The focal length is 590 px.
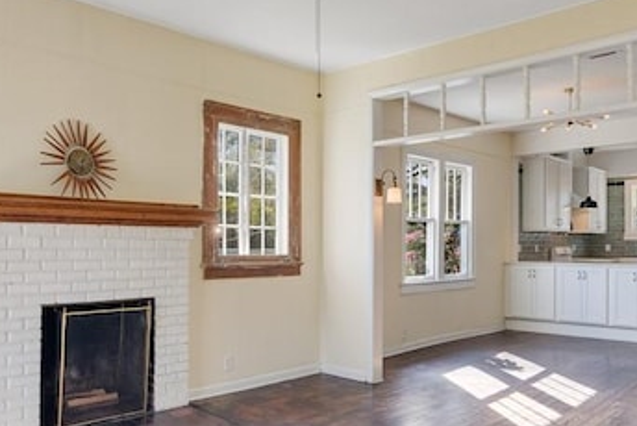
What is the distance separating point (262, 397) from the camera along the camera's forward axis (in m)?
4.93

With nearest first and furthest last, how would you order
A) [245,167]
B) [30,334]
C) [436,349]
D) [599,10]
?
[30,334]
[599,10]
[245,167]
[436,349]

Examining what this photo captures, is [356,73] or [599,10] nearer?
[599,10]

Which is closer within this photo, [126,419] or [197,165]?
[126,419]

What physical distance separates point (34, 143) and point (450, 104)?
16.0 ft

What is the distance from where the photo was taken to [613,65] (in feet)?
19.7

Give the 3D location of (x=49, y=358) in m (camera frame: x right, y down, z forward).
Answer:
(-1.81, 0.98, 3.69)

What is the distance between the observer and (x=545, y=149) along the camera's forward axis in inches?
354

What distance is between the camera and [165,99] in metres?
4.66

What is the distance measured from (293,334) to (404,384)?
1115 mm

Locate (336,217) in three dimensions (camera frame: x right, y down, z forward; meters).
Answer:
(0.15, 0.05, 5.91)

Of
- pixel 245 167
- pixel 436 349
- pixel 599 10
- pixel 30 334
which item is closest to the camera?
pixel 30 334

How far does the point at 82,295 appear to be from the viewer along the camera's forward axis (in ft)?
12.8

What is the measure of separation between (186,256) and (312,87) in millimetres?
2361

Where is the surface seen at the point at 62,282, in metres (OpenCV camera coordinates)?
(-1.76, 0.48, 3.79)

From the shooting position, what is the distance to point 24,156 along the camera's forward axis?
12.1 ft

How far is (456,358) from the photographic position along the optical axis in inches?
269

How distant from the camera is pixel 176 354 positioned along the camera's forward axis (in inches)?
177

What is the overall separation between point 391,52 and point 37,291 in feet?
12.0

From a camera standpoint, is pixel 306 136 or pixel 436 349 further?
pixel 436 349

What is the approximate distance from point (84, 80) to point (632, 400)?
16.6 ft

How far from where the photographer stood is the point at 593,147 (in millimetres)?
8600

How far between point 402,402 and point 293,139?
2.61 metres
